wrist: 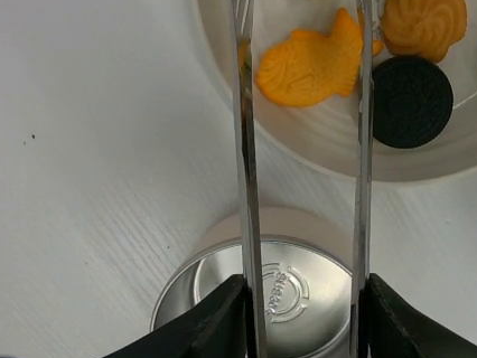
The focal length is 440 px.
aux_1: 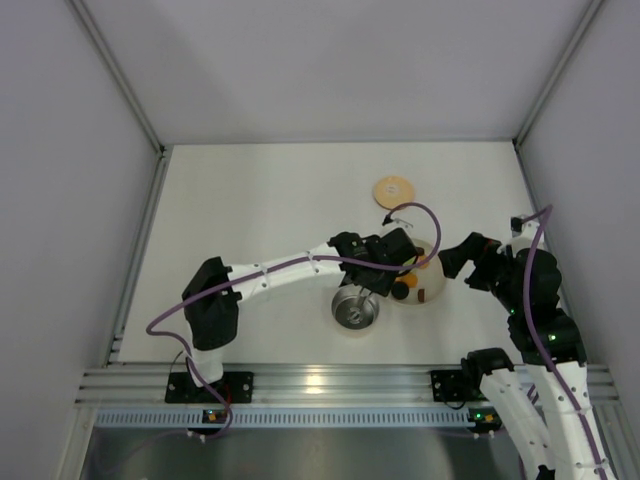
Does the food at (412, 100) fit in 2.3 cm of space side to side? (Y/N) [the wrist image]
N.
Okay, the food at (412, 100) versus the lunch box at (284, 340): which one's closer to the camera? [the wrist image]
The food.
